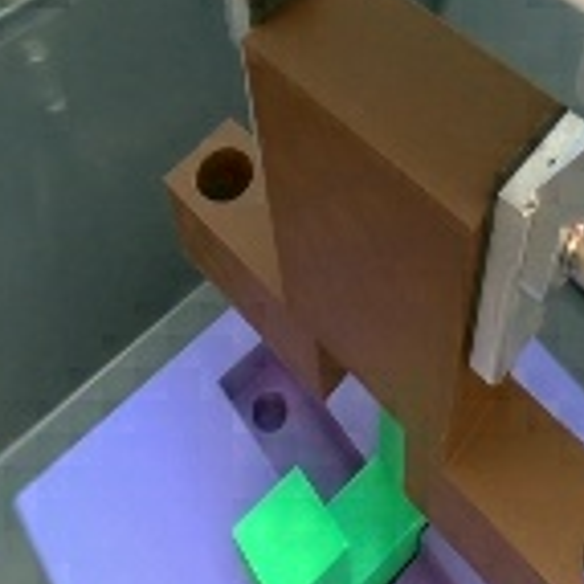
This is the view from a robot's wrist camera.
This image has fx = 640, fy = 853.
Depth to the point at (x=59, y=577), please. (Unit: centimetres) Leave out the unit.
27.5
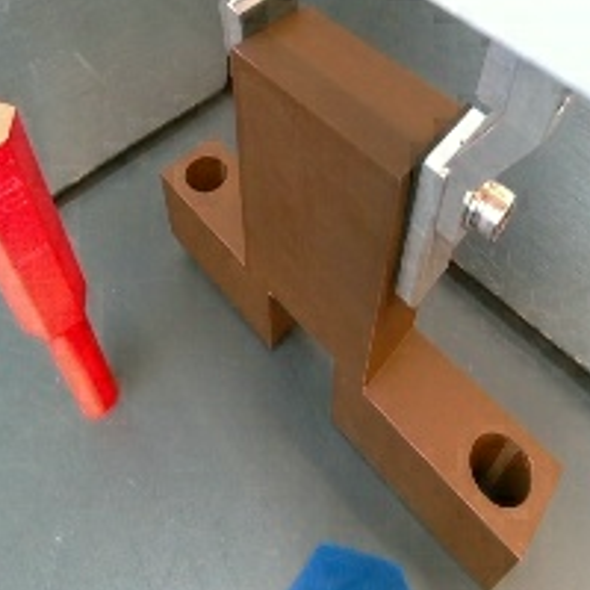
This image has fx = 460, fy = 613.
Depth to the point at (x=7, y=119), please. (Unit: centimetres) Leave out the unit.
12.3
